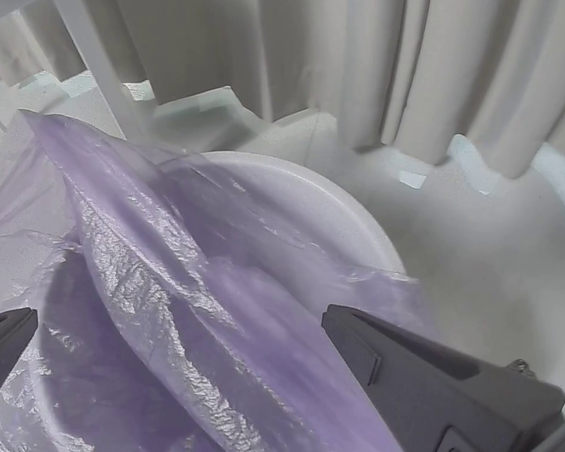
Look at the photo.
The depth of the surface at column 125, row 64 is 55 cm.
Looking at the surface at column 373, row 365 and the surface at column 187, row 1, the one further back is the surface at column 187, row 1.
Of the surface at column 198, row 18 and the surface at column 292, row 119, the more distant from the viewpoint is the surface at column 292, row 119.
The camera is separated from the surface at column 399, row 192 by 49 cm.
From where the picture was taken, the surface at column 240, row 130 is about 56 cm away.
